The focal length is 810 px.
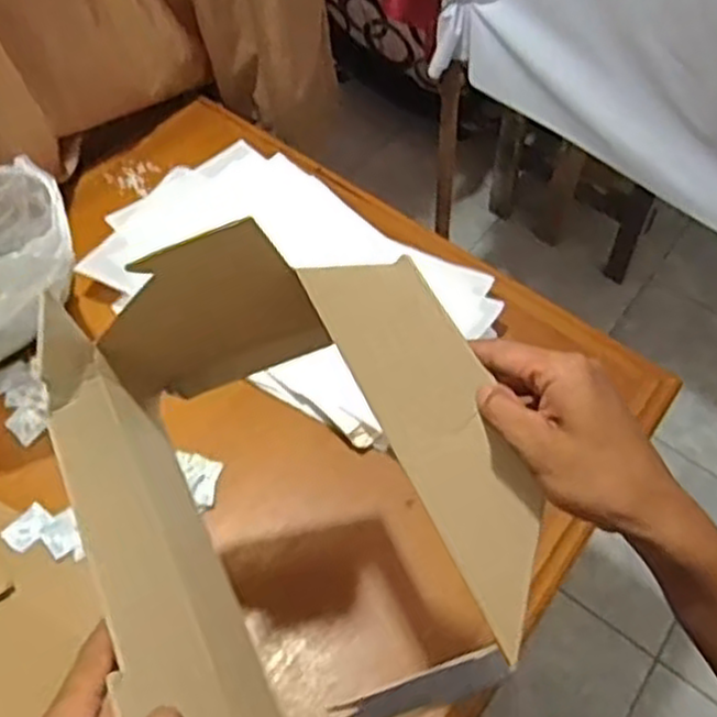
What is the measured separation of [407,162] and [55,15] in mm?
1292

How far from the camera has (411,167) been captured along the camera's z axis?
207.1cm

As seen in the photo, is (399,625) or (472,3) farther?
(472,3)

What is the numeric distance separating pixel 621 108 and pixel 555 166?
0.721 meters

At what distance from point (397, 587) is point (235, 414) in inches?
9.69

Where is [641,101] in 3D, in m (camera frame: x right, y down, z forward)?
(0.406, -0.367, 1.099)

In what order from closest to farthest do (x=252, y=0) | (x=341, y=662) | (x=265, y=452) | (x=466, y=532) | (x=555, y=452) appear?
(x=555, y=452) → (x=466, y=532) → (x=341, y=662) → (x=265, y=452) → (x=252, y=0)

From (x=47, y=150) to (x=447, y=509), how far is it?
0.726 metres

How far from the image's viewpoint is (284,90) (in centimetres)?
112.5

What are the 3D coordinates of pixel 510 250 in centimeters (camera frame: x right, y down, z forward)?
(39.0, -27.8, 203.0)

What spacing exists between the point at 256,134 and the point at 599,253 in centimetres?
106.5

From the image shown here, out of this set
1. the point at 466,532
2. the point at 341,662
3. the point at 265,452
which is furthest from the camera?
the point at 265,452

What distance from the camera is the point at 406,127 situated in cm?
208.6

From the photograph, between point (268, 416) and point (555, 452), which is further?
point (268, 416)

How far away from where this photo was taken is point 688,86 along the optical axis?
3.375ft

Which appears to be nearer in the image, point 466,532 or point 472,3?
point 466,532

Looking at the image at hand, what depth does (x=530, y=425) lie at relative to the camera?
1.306 feet

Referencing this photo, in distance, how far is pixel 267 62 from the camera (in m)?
1.090

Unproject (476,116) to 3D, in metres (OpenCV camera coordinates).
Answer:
(0.304, -0.624, 2.012)

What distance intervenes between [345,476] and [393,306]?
391 mm

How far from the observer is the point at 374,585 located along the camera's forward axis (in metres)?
0.803

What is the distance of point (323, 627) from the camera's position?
78.3cm

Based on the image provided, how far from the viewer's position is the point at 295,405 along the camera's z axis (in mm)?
886
